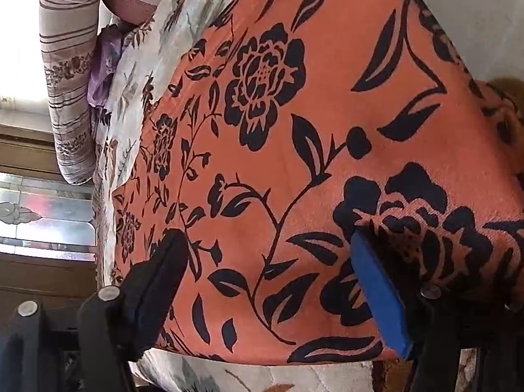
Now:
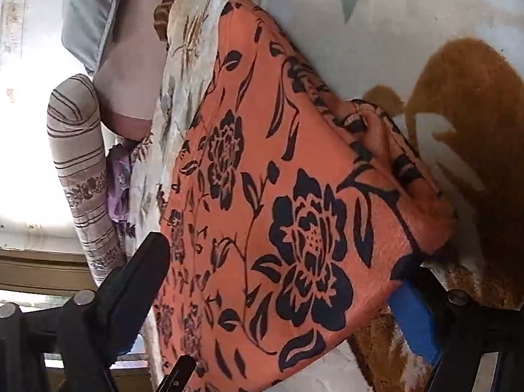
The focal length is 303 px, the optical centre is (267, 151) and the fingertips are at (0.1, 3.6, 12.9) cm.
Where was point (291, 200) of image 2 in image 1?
[381, 190]
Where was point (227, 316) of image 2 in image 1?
[226, 276]
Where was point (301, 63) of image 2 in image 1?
[426, 8]
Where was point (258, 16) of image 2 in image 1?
out of view
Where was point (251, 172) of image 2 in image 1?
[316, 124]
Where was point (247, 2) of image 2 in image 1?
out of view
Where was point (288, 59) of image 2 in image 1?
out of view
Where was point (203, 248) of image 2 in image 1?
[199, 176]
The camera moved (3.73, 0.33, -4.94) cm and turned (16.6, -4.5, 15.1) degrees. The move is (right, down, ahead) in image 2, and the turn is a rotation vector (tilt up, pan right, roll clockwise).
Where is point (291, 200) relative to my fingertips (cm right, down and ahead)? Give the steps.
In image 1: (381, 190)
Lens distortion: small
Corrected for the turn = (381, 190) rotated by (-16.6, 4.5, -15.1) degrees = (437, 248)
Parallax in x = 437 - 291 = 146 px
Pixels from centre = 437 - 267 = 170 px
Depth = (focal length * move right - pixels from centre * move ahead) / parallax = (303 * 3.73 - 170 * (-4.94)) / 146 = (1130.19 - (-839.8)) / 146 = 1969.99 / 146 = 13.5 cm
Right of the camera = (x - centre x) * depth / focal length = (291 - 267) * 13.5 / 303 = 1.1 cm
Down from the camera = (y - centre y) * depth / focal length = (200 - 151) * 13.5 / 303 = 2.2 cm
Offset = (right, down, depth) - fingertips = (1.1, 2.2, 13.5) - (0.1, 3.6, 12.9) = (1.0, -1.4, 0.6) cm
Between the fingers? maybe
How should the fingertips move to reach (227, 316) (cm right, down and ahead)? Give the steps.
In image 1: (226, 276)
Lens distortion: too large to triangulate
Depth by eye ≈ 18.1 cm
Right of the camera ≈ -2.7 cm
Down from the camera ≈ 11.1 cm
Offset = (right, down, depth) - fingertips = (-2.7, 11.1, 18.1) - (0.1, 3.6, 12.9) = (-2.8, 7.5, 5.2) cm
Between the fingers? no
